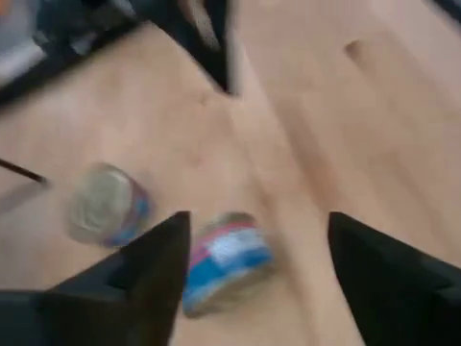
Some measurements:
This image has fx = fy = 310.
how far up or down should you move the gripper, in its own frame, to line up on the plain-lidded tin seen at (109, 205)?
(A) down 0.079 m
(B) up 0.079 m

(A)

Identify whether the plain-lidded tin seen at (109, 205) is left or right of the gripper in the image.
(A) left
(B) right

(A)

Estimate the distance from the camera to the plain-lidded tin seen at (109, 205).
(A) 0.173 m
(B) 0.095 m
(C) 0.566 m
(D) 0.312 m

(D)

